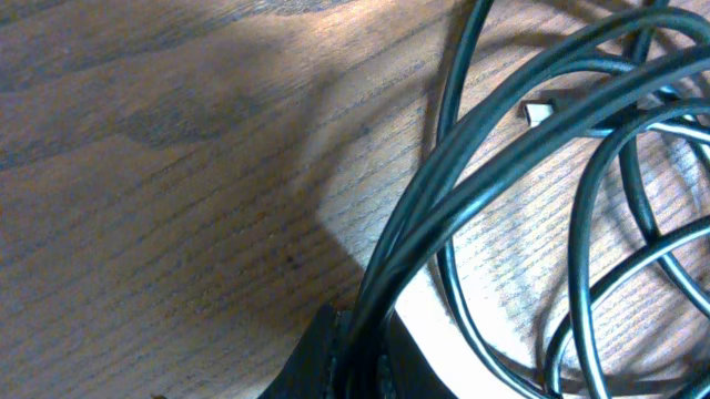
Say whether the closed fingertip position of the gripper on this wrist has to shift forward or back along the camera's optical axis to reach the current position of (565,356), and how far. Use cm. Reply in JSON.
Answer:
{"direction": "forward", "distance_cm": 2.1}

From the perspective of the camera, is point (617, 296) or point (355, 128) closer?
point (355, 128)

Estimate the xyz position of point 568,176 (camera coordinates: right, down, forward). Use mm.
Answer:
(64, -7, 108)

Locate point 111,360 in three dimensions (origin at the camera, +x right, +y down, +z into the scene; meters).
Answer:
(-0.059, 0.038, 0.085)

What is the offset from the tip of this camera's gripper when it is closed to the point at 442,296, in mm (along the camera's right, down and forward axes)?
(25, -6, 8)

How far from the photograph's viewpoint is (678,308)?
12.6 centimetres

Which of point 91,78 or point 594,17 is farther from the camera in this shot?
point 594,17

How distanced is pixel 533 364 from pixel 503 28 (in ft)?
0.335

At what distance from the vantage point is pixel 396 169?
0.095 m

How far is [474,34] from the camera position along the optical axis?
0.093m

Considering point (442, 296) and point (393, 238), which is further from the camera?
point (442, 296)

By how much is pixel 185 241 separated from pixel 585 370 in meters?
0.117

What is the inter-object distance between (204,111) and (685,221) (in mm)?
154

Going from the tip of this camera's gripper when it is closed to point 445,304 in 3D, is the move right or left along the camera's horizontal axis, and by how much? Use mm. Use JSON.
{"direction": "right", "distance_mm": 26}

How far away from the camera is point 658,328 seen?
12.5 cm

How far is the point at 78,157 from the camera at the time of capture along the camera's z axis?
0.078 metres

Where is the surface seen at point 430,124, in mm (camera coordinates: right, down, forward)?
(19, -20, 96)

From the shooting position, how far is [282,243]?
9.1cm

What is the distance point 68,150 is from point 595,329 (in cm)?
15.7

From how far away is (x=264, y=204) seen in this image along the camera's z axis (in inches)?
3.49

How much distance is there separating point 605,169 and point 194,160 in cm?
10.6

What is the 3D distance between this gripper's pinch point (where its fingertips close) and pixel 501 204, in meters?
0.054

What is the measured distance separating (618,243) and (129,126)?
0.143 metres

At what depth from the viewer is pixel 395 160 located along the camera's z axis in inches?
3.73

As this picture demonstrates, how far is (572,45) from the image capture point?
0.082 m
